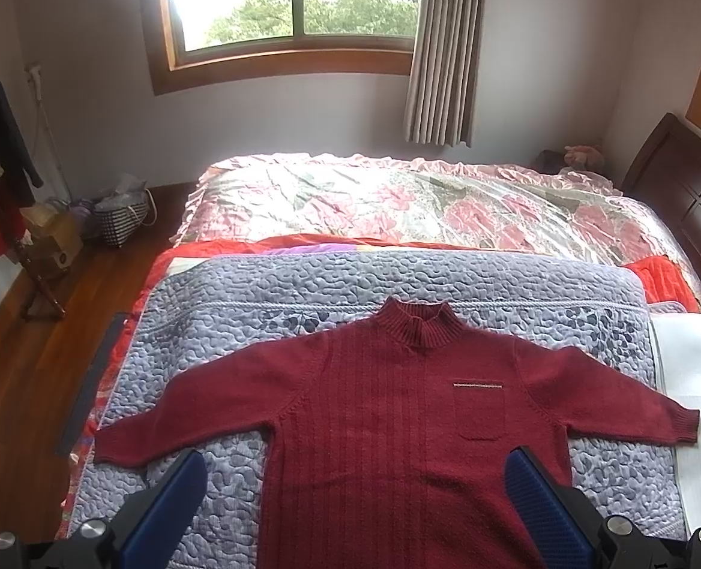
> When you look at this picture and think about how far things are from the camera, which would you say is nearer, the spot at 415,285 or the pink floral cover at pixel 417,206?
spot at 415,285
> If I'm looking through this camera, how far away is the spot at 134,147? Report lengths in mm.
1947
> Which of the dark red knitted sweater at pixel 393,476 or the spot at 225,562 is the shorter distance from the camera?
spot at 225,562
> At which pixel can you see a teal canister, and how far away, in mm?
Not in this picture
